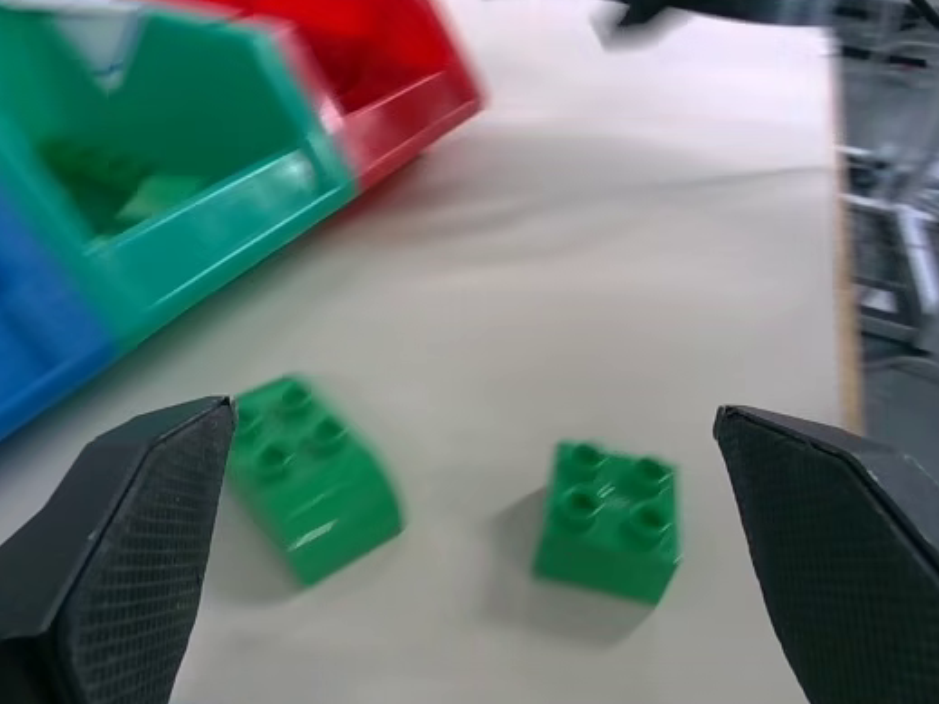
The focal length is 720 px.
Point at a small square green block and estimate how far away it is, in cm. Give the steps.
Location: (610, 540)
Edges: (544, 505), (676, 536)
Size in pixels = √((676 - 544)² + (536 - 505)²) = 136 px
Physical size ≈ 3.1 cm
Depth = focal length × physical size / size in pixels = 720 × 3.1 / 136 = 16.4 cm
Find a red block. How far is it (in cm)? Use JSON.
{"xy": [364, 35], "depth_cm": 35.2}
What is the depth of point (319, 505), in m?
0.170
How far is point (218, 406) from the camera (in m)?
0.098
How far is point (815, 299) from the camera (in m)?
0.268
